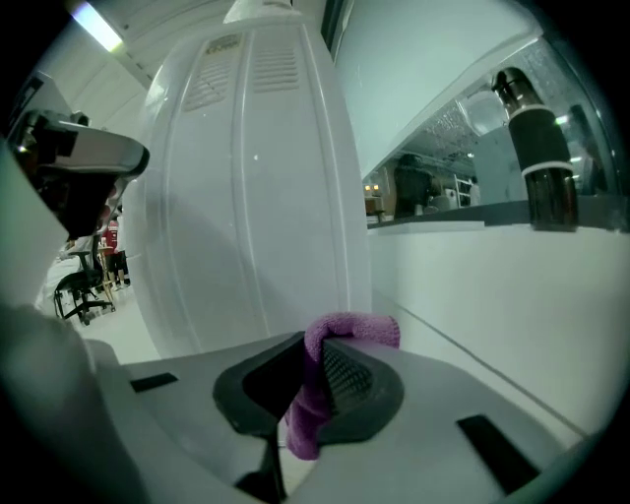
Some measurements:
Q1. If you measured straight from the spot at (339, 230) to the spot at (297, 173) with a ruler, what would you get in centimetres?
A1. approx. 6.1cm

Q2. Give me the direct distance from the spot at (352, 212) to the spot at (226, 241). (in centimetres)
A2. approx. 11.3cm

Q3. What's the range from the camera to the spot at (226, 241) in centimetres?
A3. approx. 11.7cm

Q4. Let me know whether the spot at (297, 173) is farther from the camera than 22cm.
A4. no

